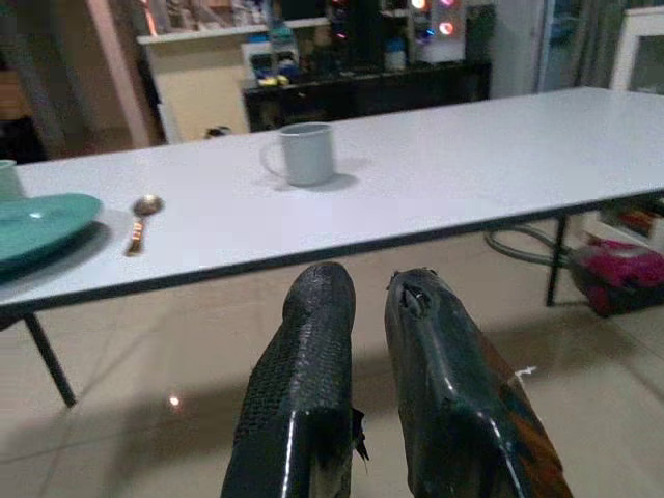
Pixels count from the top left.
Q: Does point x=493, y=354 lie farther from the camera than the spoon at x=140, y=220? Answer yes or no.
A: no
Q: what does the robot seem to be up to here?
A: setting or clearing a table
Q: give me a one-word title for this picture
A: tableware
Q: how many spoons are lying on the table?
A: just one
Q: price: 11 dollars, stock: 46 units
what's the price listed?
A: the listed price is 11 dollars.
